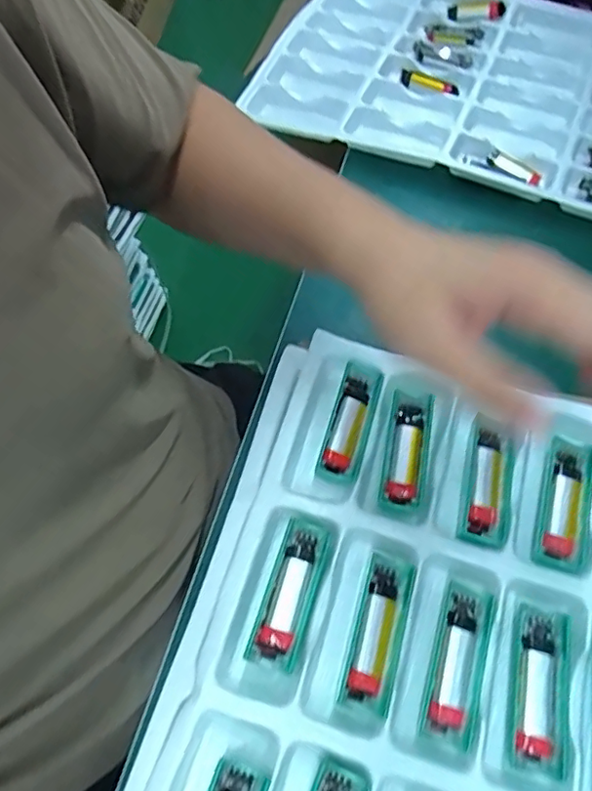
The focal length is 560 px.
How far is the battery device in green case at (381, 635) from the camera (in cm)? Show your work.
Edge pixels: (393, 559), (360, 709)
True size ~ 8.7 cm
Size in the image = sqrt((393 - 360)**2 + (709 - 559)**2) = 154 px
Distance from the camera = focal length * true size / size in the image = 560 * 8.7 / 154 = 31.6 cm
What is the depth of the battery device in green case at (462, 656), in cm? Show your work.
Edge pixels: (470, 584), (446, 747)
True size ~ 9.2 cm
Size in the image = sqrt((470 - 446)**2 + (747 - 584)**2) = 165 px
Distance from the camera = focal length * true size / size in the image = 560 * 9.2 / 165 = 31.2 cm
